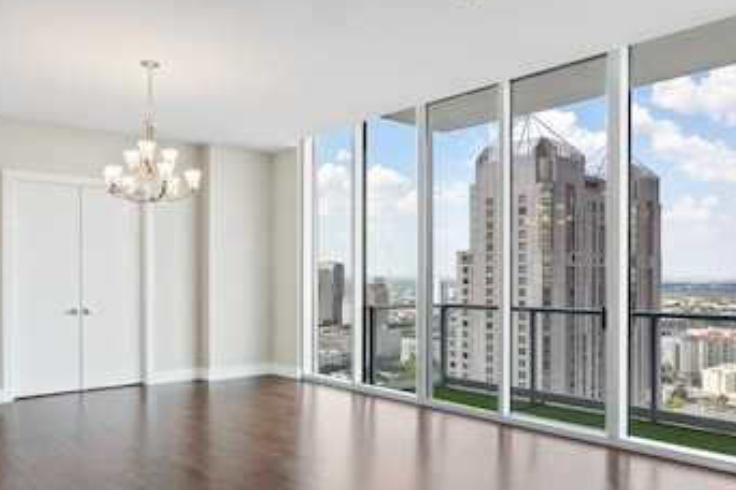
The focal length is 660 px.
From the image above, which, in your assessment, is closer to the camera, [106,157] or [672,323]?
[672,323]

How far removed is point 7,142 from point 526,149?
513cm

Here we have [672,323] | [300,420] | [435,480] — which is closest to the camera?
[435,480]

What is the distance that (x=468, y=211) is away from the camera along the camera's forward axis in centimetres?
618

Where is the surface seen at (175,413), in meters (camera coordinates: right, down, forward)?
(-1.79, 1.58, 6.05)

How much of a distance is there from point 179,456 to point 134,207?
12.5 feet

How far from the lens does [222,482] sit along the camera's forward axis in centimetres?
407

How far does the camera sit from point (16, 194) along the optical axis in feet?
22.1

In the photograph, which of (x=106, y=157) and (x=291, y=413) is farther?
(x=106, y=157)

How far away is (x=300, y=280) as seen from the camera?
8.02 m

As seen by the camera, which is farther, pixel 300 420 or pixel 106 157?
pixel 106 157

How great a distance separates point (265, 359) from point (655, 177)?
5.34 metres

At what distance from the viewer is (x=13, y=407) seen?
6.31 metres

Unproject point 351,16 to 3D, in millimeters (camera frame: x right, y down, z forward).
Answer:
(-102, -1416, 4115)

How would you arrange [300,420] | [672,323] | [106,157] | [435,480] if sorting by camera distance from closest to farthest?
[435,480] → [672,323] → [300,420] → [106,157]

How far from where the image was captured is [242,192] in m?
8.29

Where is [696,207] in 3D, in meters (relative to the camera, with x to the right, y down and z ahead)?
(2.32, -0.26, 4.67)

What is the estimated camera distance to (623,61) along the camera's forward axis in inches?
195

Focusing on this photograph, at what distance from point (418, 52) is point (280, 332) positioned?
4555 millimetres

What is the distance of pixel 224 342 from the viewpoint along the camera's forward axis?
26.4 ft

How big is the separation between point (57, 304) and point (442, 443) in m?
4.48

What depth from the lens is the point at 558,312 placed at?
18.6 feet

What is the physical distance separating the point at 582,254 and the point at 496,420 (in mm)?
1633
